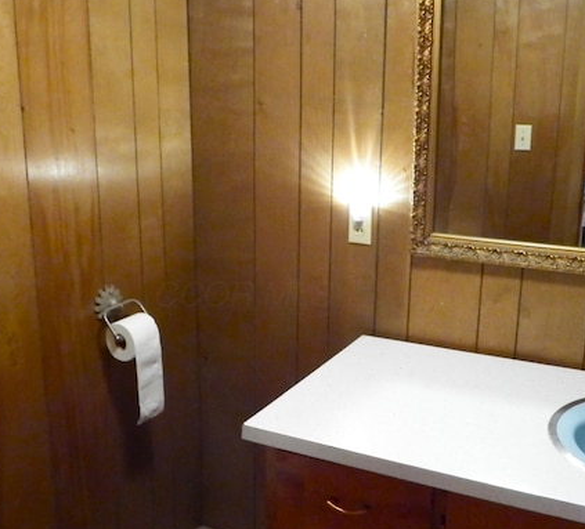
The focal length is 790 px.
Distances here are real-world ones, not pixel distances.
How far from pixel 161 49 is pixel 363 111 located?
1.87 ft

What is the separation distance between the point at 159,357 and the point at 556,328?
990 mm

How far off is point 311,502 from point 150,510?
859 millimetres

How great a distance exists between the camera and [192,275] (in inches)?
93.8

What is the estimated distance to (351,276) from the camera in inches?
84.7

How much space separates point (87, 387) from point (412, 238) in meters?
0.91

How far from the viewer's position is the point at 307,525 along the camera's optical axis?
165cm

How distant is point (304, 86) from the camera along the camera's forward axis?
6.90 ft

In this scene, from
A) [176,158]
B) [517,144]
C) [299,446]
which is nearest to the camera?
[299,446]

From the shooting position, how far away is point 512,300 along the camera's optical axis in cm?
196

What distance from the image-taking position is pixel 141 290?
7.05ft

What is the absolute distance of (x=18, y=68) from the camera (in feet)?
5.51

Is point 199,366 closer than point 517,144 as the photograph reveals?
No

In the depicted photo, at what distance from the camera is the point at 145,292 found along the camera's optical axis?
2167 millimetres

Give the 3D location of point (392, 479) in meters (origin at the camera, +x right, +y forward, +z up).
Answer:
(0.19, 1.52, -0.41)

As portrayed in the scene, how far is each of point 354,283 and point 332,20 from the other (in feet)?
2.25

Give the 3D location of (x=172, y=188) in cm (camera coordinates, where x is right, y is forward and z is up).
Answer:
(-34, 224, 22)

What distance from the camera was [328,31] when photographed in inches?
80.4

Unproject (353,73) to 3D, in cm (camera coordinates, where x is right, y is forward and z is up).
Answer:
(15, 203, 48)

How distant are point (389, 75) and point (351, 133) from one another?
6.8 inches

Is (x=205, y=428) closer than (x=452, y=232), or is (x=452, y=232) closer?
(x=452, y=232)

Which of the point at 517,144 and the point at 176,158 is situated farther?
the point at 176,158

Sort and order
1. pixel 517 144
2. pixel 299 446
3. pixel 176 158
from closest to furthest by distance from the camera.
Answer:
pixel 299 446, pixel 517 144, pixel 176 158
